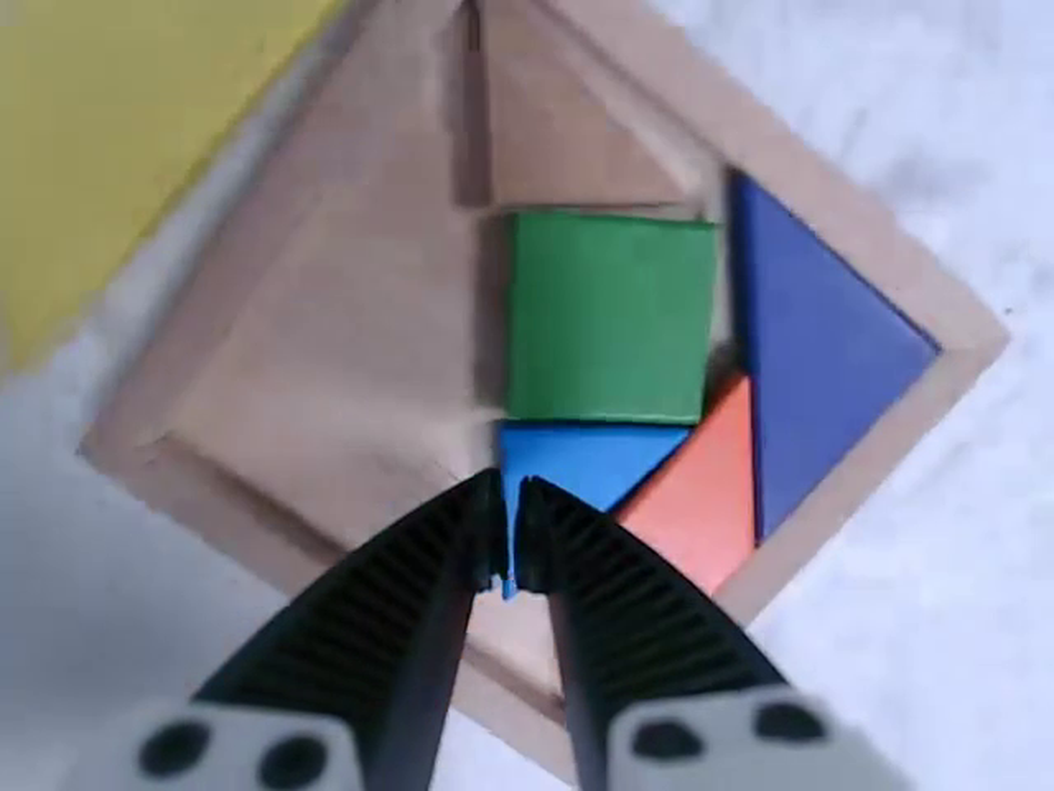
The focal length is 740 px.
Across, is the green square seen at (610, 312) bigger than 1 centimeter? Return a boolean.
true
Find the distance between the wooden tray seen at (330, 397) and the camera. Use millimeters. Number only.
139
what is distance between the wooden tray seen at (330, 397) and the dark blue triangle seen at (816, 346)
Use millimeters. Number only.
89
